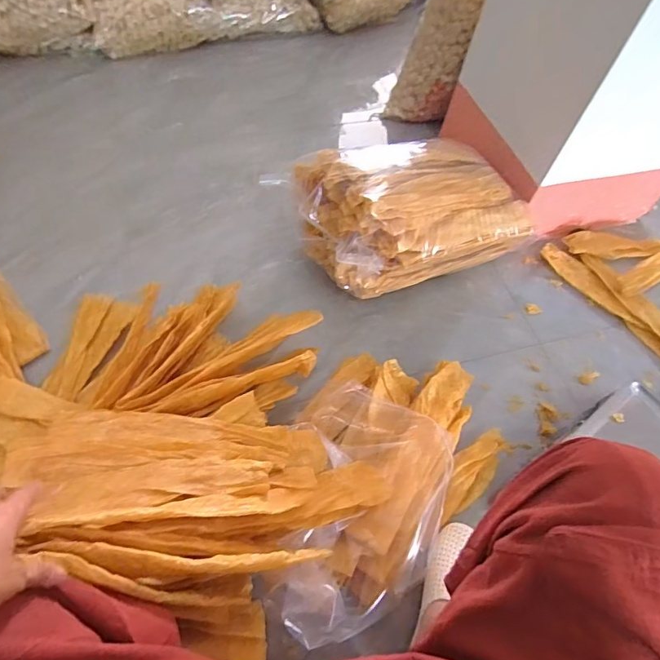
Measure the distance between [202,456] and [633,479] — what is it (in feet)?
1.592

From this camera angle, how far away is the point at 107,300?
0.888m

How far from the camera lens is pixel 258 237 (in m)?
1.019

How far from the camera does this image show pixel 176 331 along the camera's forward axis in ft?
2.728

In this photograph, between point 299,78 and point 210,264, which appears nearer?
point 210,264

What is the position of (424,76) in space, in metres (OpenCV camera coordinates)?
(0.243, -0.651, 1.205)

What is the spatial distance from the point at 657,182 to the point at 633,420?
633 millimetres

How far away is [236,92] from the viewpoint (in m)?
1.423

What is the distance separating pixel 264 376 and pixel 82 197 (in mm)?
674

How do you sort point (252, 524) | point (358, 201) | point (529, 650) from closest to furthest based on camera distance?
point (529, 650) → point (252, 524) → point (358, 201)

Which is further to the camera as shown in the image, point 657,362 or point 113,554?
point 657,362

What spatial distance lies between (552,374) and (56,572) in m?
0.853

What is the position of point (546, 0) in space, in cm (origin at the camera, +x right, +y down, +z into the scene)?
(38.6, -58.8, 84.2)

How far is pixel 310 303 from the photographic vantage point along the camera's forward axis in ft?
3.163

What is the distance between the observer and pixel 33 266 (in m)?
0.936

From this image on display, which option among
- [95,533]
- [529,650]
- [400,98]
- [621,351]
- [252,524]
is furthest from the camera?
[400,98]

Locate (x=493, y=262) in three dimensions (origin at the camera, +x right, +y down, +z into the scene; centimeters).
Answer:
(36.4, -15.0, 103.8)

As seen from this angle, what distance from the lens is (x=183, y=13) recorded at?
1310 mm

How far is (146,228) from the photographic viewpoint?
103.4 cm

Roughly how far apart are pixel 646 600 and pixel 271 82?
1535mm

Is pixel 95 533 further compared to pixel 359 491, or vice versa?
pixel 359 491

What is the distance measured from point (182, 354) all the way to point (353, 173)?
43.2 centimetres

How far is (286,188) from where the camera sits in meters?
0.945
